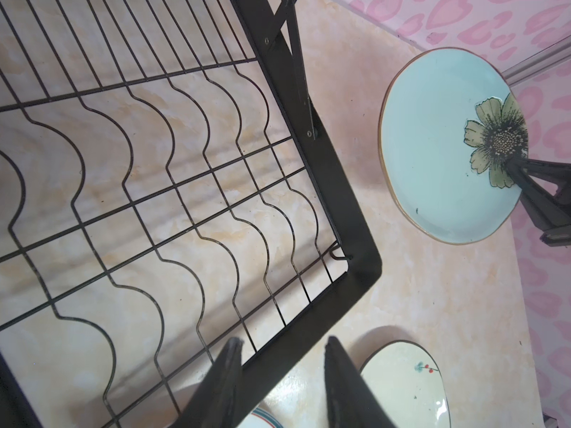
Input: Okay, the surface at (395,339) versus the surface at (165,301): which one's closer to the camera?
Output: the surface at (165,301)
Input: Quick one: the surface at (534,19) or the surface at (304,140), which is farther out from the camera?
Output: the surface at (534,19)
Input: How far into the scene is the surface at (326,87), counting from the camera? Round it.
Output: 34 centimeters
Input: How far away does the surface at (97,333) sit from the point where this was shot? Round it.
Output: 18 centimeters
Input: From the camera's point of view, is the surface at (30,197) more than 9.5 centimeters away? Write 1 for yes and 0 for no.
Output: 1
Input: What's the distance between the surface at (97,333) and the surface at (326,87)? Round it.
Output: 36 centimeters
